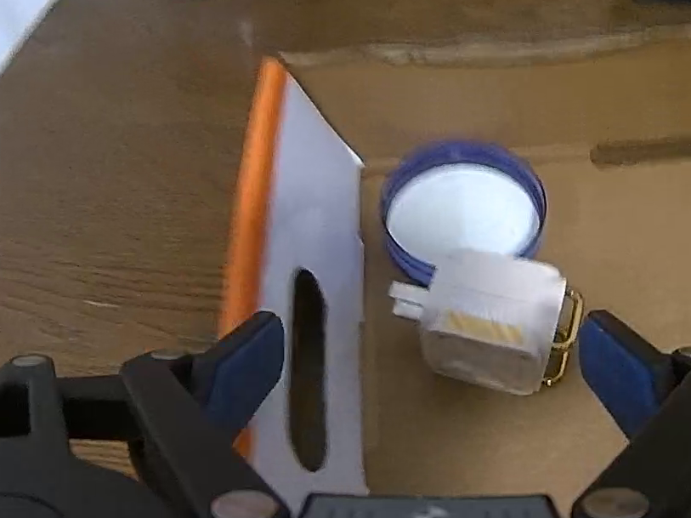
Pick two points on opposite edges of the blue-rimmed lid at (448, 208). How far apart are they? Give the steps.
Physical size: about 6.7 cm
Opposite edges: (382, 226), (540, 184)
Size in the image = sqrt((540 - 382)^2 + (226 - 184)^2) = 163 px
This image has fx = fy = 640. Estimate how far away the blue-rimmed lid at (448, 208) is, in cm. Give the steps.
Distance from the camera = focal length * physical size / size in the image = 640 * 6.7 / 163 = 26.3 cm
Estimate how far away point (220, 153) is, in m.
0.30
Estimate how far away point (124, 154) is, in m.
0.30
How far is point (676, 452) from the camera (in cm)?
6.8
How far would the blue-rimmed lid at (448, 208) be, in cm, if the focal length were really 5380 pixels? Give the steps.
Distance from the camera = focal length * physical size / size in the image = 5380 * 6.7 / 163 = 221.1 cm
